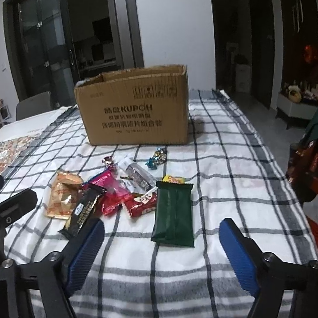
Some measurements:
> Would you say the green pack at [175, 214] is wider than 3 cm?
Yes.
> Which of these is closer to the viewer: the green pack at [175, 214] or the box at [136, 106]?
The green pack.
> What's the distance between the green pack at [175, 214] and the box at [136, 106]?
21.9 cm.
